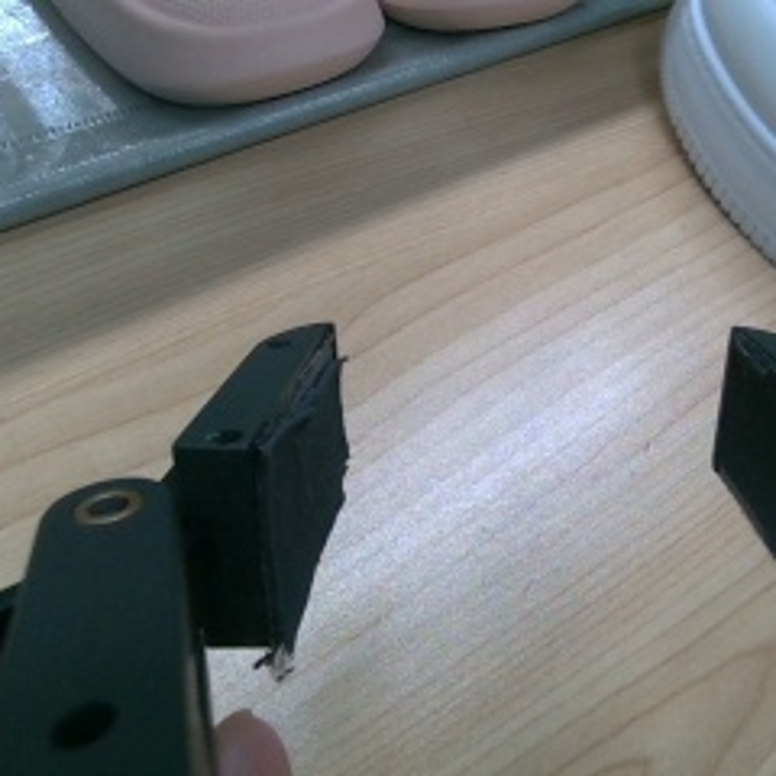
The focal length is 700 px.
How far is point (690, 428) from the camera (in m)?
0.19
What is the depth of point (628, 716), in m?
0.15
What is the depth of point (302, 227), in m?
0.20
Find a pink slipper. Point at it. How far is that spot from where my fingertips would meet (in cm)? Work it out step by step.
Where the fingertips would meet: at (519, 357), depth ~ 10.8 cm
Pink slipper: at (208, 53), depth ~ 19.5 cm
Forward = object depth - fingertip depth = 19.5 - 10.8 = 8.7 cm
Right of the fingertips ~ -8.3 cm
Down from the fingertips ~ -8.9 cm
Straight-line distance = sqrt(forward**2 + right**2 + down**2) = sqrt(8.7**2 + (-8.3)**2 + (-8.9)**2) = 15.0 cm
